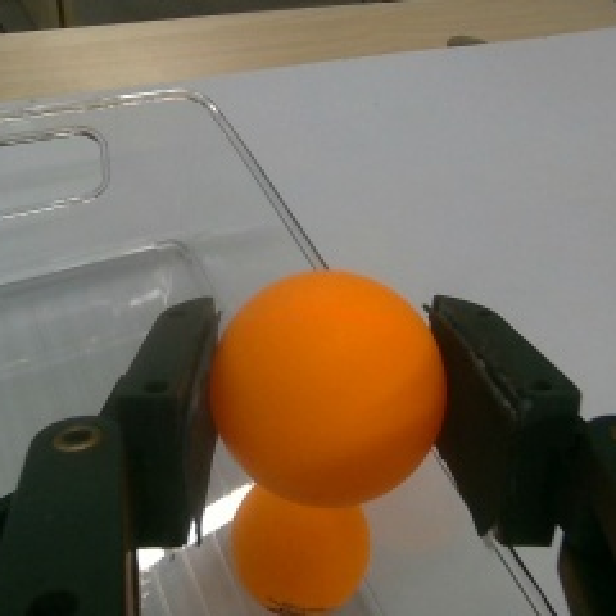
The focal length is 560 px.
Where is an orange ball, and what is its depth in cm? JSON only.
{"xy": [327, 388], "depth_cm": 7.0}
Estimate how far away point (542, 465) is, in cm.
6.9
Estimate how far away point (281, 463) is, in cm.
7.6
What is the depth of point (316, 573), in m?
0.150
